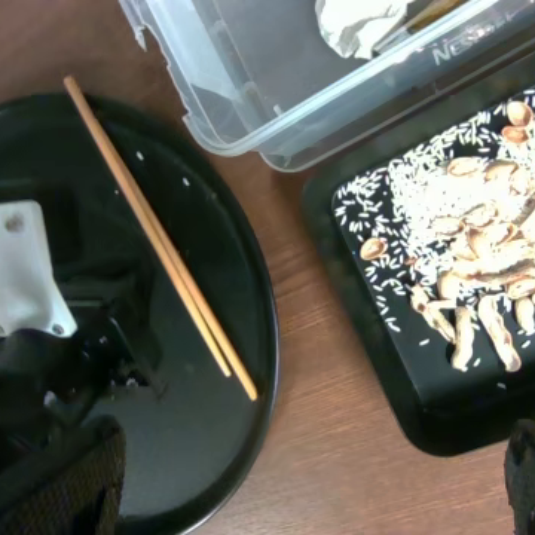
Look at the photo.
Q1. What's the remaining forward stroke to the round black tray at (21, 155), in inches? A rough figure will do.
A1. It's 12 in.

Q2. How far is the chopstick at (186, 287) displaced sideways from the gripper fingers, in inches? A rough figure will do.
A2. Close to 4 in to the left.

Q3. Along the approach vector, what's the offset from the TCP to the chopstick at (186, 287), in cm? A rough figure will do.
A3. About 24 cm.

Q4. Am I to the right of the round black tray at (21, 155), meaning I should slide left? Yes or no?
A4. yes

